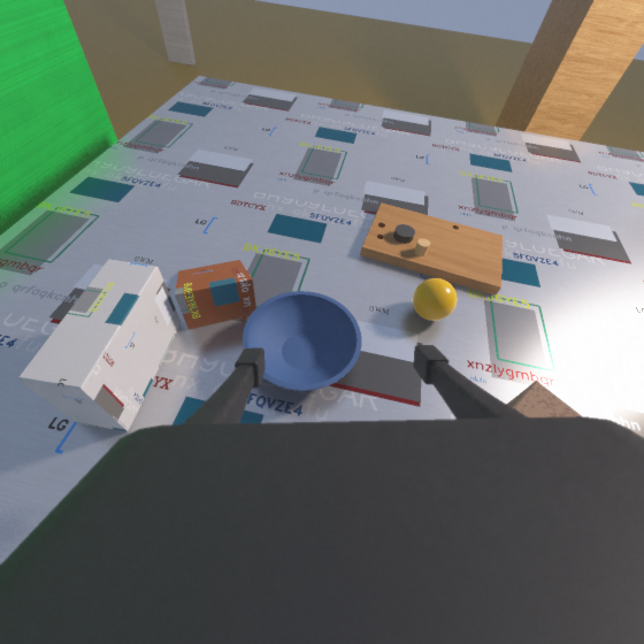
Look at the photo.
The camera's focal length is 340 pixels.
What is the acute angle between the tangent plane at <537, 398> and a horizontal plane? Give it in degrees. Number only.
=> 0
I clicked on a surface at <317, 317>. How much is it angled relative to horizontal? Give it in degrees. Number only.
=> 37
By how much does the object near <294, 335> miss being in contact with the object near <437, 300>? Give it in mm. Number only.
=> 56
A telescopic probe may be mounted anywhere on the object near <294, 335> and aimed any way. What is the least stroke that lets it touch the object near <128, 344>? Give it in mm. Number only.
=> 56
